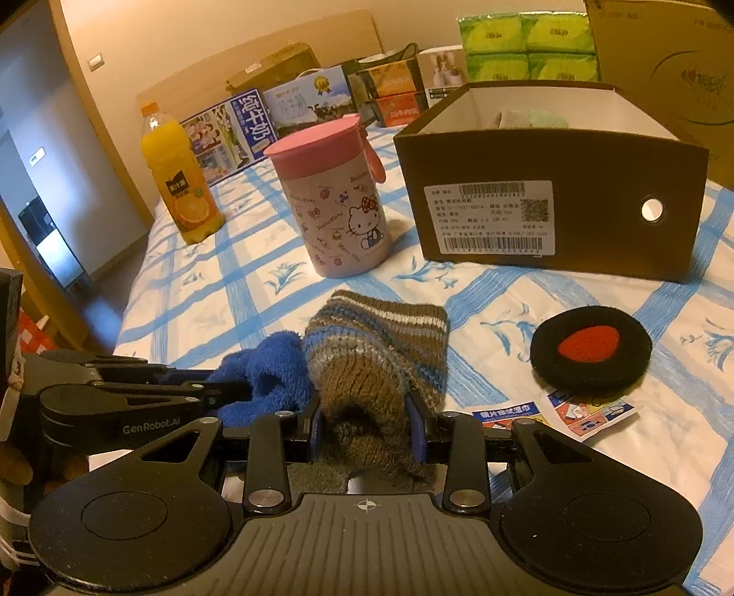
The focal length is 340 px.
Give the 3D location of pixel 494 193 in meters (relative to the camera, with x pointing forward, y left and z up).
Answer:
(0.232, -0.095, 0.092)

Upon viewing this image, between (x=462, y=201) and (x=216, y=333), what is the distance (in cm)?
26.0

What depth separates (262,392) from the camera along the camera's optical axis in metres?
0.179

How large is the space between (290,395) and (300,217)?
192mm

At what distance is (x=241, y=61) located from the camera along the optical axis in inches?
49.97

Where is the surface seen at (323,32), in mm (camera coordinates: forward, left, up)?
(1356, 229, 1523)

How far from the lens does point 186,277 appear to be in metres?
0.444

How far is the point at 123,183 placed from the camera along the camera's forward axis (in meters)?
1.352

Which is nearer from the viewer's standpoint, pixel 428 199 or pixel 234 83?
pixel 428 199

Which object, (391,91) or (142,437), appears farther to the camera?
(391,91)

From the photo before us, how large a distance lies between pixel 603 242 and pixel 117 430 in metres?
0.324

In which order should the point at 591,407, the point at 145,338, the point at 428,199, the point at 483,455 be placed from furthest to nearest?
the point at 145,338, the point at 428,199, the point at 591,407, the point at 483,455

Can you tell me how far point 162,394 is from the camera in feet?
0.505

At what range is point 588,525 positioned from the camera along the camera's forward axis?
0.043m

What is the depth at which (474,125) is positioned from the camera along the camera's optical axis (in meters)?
0.456

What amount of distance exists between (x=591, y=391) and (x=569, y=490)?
14.1cm

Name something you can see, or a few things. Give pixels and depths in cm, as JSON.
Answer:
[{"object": "striped knitted sock", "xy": [381, 349], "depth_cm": 14.1}, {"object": "pink-lidded mug", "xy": [335, 206], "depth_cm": 28.5}, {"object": "printed leaflet", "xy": [587, 415], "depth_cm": 15.9}, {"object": "open brown shoebox", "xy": [551, 193], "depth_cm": 21.0}]

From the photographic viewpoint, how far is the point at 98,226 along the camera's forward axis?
210.4cm
